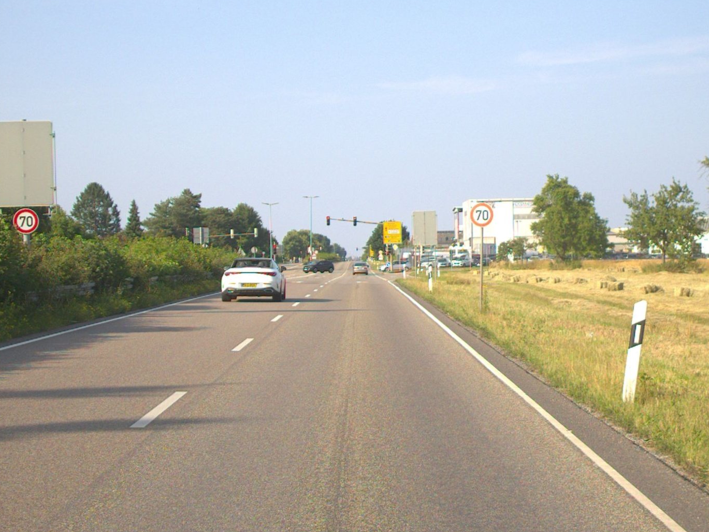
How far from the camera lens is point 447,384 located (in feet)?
66.9

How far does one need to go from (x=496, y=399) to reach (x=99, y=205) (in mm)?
25691

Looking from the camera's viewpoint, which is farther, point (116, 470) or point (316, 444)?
point (316, 444)

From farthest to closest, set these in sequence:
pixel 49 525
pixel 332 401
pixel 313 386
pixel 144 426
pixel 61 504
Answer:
pixel 313 386 → pixel 332 401 → pixel 144 426 → pixel 61 504 → pixel 49 525

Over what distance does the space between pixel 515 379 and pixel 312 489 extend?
9661 mm

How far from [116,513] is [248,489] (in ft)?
3.67

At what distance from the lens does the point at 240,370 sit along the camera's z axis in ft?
74.0

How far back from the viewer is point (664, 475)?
477 inches

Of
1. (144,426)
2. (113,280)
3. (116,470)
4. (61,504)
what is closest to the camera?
(61,504)

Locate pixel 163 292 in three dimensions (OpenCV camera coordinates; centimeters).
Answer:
(-537, 74, 4996)

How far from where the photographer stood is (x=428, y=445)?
14.0 meters

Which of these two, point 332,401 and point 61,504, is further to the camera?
point 332,401

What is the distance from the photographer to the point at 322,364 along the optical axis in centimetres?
2385

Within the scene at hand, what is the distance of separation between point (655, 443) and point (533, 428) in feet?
3.89

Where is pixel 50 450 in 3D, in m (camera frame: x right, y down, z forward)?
(-2.30, 1.39, 13.43)

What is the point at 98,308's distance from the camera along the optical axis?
126 feet

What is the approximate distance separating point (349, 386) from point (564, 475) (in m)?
7.87

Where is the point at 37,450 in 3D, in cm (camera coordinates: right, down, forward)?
(-240, 139, 1344)

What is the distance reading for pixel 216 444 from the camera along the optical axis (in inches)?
548

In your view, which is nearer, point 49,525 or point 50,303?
point 49,525

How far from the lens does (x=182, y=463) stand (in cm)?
1274

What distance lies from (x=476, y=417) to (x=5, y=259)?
55.9 feet

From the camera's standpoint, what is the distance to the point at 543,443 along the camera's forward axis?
1418cm
